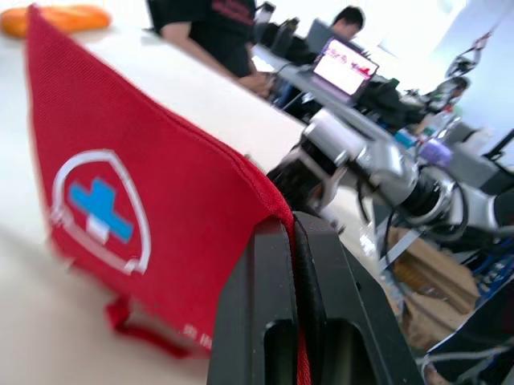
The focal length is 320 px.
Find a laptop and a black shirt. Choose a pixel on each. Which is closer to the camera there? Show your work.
Laptop: pixel (341, 71), depth ≈ 155.4 cm
Black shirt: pixel (222, 23), depth ≈ 103.1 cm
Comparison: 103.1 < 155.4
Answer: black shirt
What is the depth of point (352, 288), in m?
0.063
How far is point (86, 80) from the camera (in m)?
0.117
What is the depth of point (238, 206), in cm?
10.2
